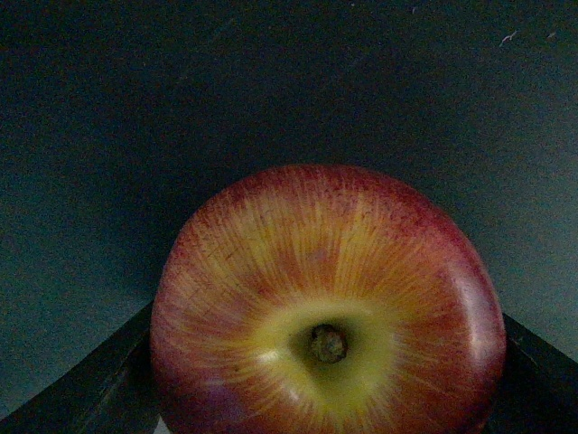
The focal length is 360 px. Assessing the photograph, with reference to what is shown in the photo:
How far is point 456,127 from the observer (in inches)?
4.67

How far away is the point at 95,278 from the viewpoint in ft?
0.38

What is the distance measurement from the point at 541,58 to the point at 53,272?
17.5cm

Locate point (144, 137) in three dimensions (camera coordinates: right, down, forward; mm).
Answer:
(-46, -26, 114)

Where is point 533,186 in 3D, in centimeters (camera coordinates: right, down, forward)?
(8.3, -1.2, 12.1)

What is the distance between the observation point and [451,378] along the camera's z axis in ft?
0.21

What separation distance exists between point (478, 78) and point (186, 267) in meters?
0.11

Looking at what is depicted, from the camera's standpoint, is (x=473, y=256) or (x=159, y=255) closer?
(x=473, y=256)

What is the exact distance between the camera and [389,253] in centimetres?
6.5

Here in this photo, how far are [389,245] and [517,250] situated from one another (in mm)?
83

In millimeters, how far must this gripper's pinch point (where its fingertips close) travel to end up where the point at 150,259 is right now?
56

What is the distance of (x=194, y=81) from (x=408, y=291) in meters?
0.09

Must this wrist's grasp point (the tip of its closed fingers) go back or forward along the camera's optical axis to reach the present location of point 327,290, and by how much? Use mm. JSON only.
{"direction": "back", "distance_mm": 35}

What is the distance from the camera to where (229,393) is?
0.211 feet

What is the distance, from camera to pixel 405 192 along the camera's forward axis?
2.79 inches

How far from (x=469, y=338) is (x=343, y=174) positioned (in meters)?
0.04

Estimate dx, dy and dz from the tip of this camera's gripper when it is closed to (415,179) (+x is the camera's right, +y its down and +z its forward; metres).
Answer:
(0.034, -0.036, 0.018)

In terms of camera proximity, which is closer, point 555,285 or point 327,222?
point 327,222

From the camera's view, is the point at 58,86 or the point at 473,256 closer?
the point at 473,256

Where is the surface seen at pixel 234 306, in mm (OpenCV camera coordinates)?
(-10, 15, 65)

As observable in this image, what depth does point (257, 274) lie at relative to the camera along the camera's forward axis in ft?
0.21

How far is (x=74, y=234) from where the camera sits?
0.11 m

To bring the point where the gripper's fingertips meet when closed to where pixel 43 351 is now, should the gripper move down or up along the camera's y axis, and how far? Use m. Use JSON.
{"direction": "down", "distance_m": 0.020}

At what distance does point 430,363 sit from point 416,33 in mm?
103

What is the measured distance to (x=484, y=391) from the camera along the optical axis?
0.217 feet
